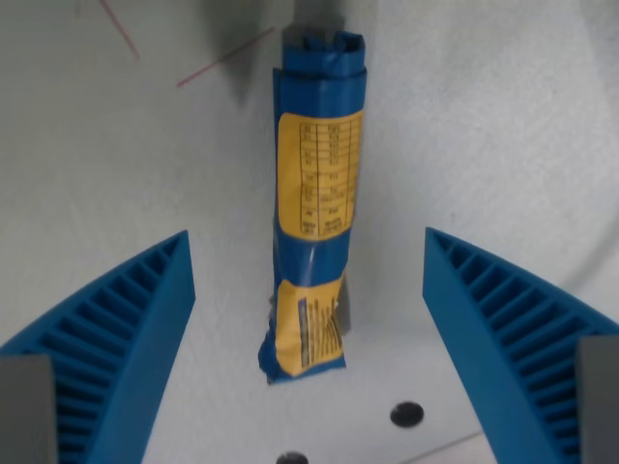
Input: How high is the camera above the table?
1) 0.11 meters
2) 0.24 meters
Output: 2
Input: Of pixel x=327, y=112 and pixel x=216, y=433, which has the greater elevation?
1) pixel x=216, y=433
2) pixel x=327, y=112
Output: 2
